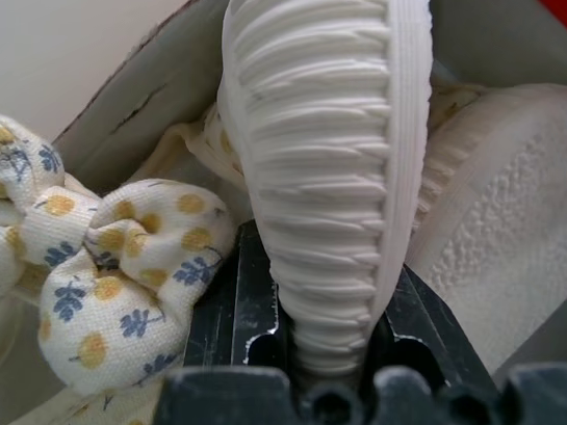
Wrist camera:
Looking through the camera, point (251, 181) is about 6 cm away.
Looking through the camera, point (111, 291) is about 7 cm away.
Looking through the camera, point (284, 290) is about 6 cm away.
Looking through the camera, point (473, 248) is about 9 cm away.
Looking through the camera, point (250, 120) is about 6 cm away.
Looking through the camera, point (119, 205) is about 8 cm away.
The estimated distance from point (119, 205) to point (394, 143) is 5 cm.
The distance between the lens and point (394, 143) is 6 cm.
